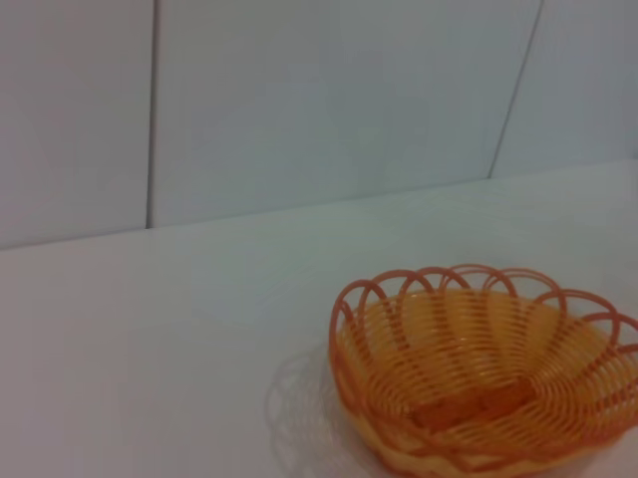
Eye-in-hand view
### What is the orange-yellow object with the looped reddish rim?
A woven basket

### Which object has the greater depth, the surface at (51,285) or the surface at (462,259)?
the surface at (462,259)

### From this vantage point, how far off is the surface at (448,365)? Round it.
about 34cm

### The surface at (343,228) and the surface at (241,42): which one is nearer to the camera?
the surface at (241,42)

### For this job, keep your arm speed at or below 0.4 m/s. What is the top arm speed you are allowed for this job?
My arm speed limit for this job is 0.4 m/s.

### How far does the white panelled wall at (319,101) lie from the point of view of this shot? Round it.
about 48cm

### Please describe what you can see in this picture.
An orange-yellow woven basket with a looped reddish rim sits on a plain pale surface in front of a white panelled wall.

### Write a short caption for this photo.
Woven basket on a white surface

